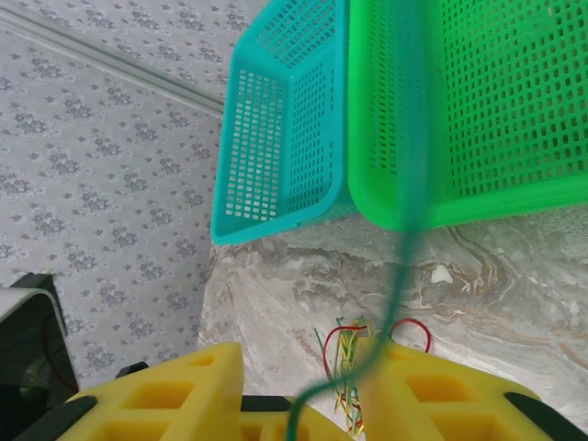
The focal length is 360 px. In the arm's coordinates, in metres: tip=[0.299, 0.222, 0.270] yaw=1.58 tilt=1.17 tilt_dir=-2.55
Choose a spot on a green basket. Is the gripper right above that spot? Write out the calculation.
Green basket: pixel (479, 80)
Going straight down, the gripper lands: right of the image
Gap right in the image ≈ -0.014 m
Gap up in the image ≈ 0.255 m
Image right, in the arm's axes = (cos(yaw), sin(yaw)) = (cos(1.58), sin(1.58)) = (-0.009, 1.000)
Image up, in the arm's axes = (-sin(yaw), cos(yaw)) = (-1.000, -0.009)
Move = gap right * image right + gap up * image up = -0.014 * (-0.009, 1.000) + 0.255 * (-1.000, -0.009) = (-0.255, -0.016) m
Goal = tip + move = (0.299, 0.222) + (-0.255, -0.016) = (0.044, 0.206) m
Length of the move = sqrt((-0.255)^2 + (-0.016)^2) = 0.256 m
Lined up (within 0.02 m)? 0.256 >= 0.02, so no
